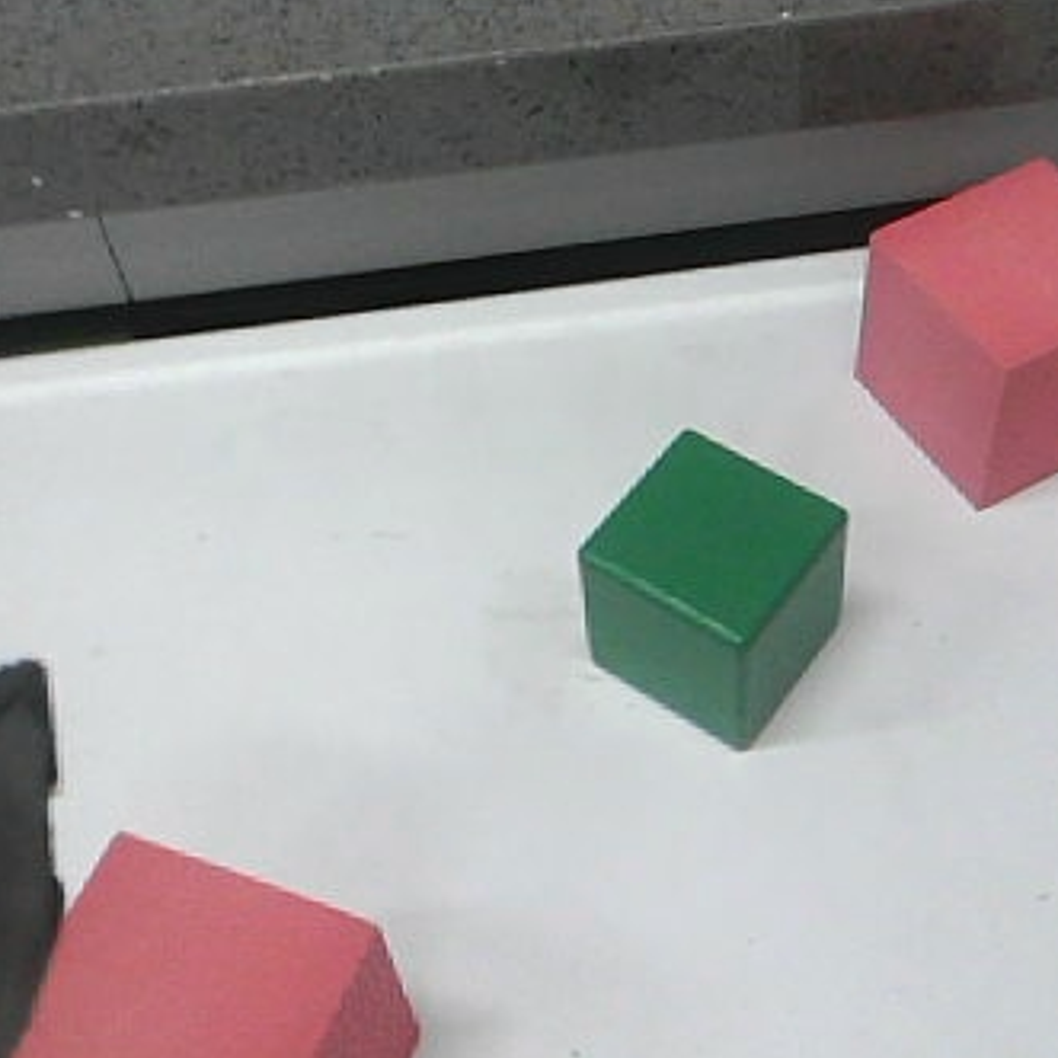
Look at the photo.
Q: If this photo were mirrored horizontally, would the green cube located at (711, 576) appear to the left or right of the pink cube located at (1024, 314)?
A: right
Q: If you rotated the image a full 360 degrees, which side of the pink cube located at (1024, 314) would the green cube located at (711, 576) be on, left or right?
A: left
